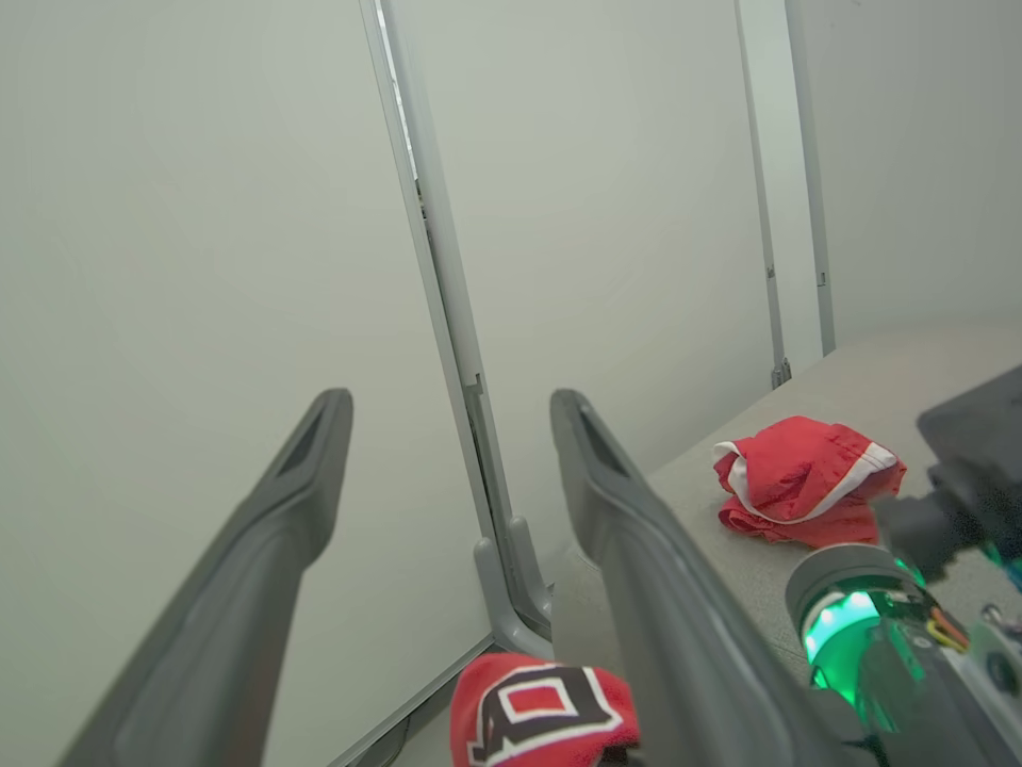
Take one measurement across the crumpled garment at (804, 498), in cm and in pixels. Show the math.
Physical size ≈ 11.1 cm
Opposite edges: (799, 543), (815, 420)
Size in pixels = sqrt((815 - 799)^2 + (543 - 420)^2) = 124 px
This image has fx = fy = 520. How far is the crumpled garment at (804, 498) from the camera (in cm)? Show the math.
Distance from the camera = focal length * physical size / size in pixels = 520 * 11.1 / 124 = 46.5 cm
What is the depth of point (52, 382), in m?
0.500
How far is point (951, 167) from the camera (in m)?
0.953
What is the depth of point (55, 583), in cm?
50.5
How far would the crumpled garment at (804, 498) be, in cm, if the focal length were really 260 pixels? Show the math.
Distance from the camera = focal length * physical size / size in pixels = 260 * 11.1 / 124 = 23.3 cm
